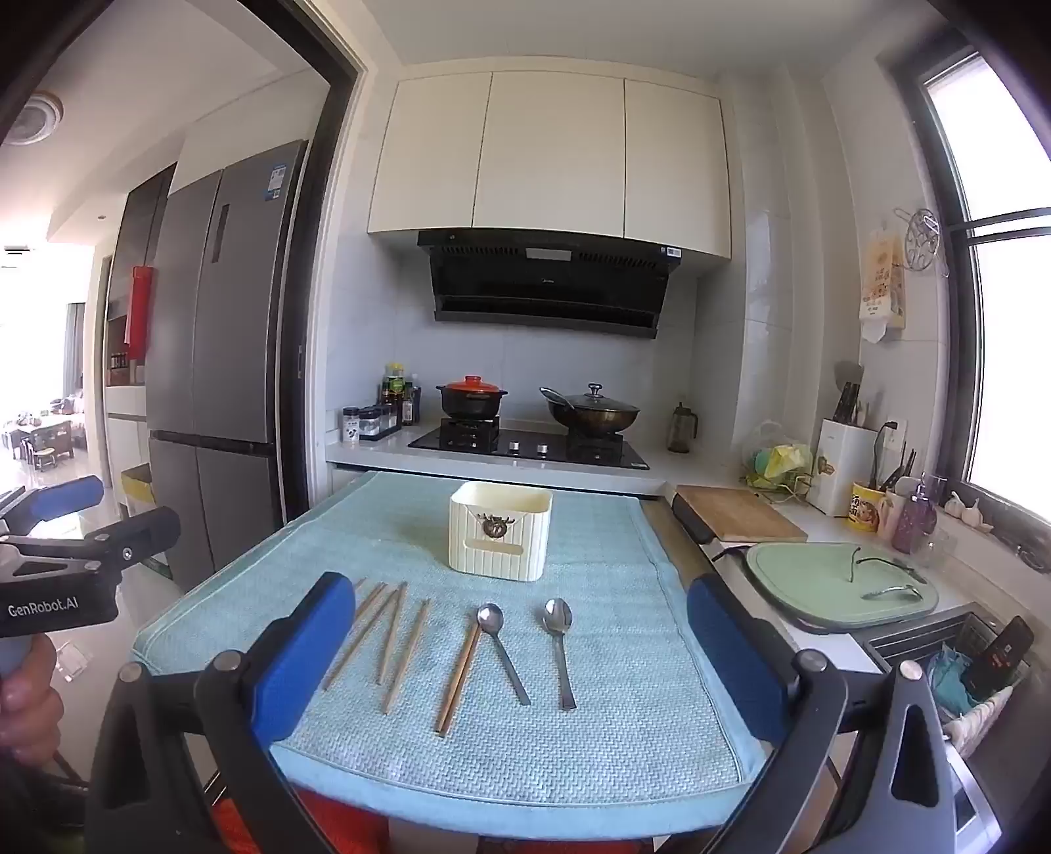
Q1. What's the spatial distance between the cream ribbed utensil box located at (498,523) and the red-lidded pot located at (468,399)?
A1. 30.6 inches

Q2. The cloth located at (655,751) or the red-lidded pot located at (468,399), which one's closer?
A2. the cloth

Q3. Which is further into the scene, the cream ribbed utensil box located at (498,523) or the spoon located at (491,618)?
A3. the cream ribbed utensil box

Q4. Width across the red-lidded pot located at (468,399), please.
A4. 8.1 inches

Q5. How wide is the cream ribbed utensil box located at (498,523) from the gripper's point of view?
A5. 6.2 inches

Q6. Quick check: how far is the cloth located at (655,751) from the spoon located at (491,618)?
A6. 11.1 inches

